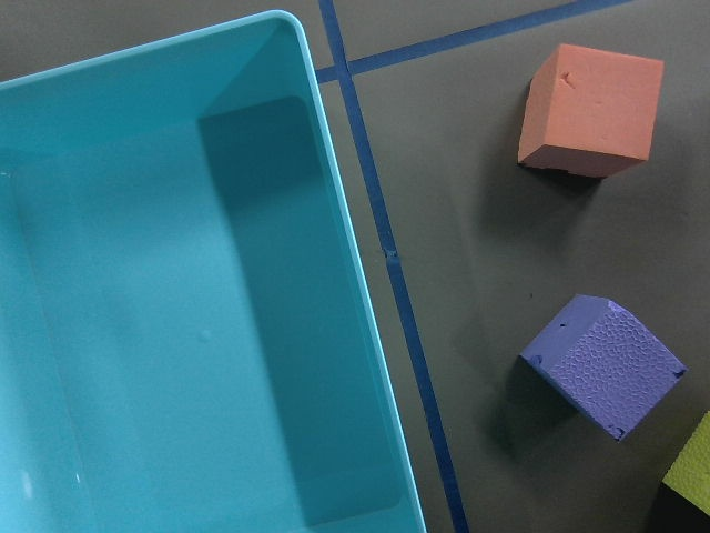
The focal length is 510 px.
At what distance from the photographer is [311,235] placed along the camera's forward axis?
0.37 m

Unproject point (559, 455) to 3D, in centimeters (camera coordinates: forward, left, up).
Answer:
(37.0, -14.7, -13.5)

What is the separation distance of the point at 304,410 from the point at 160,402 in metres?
0.10

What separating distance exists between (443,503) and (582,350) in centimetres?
15.4

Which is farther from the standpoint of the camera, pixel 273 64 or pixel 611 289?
pixel 611 289

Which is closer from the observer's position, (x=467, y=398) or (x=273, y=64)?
(x=273, y=64)

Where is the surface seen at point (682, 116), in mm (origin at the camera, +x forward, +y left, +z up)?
(363, -232, 108)

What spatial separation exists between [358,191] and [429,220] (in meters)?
0.06

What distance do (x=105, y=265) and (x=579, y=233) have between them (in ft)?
1.12

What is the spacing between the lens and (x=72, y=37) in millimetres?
371

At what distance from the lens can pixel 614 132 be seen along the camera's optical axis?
308 millimetres

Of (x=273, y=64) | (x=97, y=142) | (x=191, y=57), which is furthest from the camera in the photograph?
(x=97, y=142)

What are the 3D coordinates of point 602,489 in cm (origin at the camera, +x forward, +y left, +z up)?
(37.0, -17.9, -15.9)

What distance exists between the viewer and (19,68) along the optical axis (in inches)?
14.64

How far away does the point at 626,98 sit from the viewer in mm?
307

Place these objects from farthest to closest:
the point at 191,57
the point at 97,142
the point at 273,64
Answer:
the point at 97,142
the point at 273,64
the point at 191,57

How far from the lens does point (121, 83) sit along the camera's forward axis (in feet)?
0.96

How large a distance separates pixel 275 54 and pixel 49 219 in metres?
0.21

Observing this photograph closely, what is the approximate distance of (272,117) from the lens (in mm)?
367

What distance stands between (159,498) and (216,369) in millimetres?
104

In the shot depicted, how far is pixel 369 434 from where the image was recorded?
37.2 centimetres

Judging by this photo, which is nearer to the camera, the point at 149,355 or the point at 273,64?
the point at 273,64

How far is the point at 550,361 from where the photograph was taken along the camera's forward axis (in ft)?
1.06
